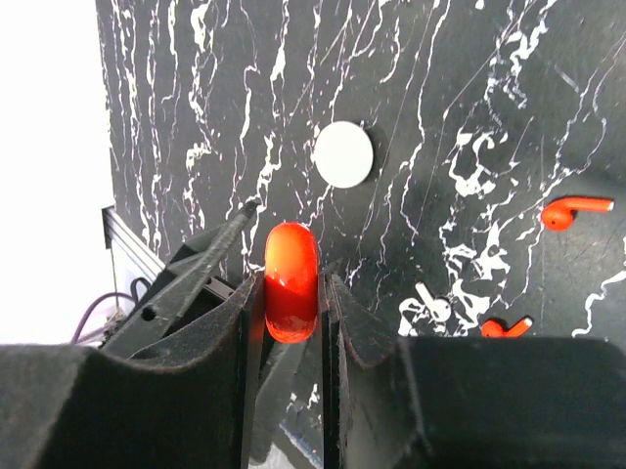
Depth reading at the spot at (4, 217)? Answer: about 0.607 m
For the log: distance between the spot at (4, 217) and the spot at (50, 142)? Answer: about 0.143 m
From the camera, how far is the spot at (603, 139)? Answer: about 0.193 m
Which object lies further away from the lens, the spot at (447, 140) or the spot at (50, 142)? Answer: the spot at (50, 142)
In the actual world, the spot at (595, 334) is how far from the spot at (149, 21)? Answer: about 0.527 m
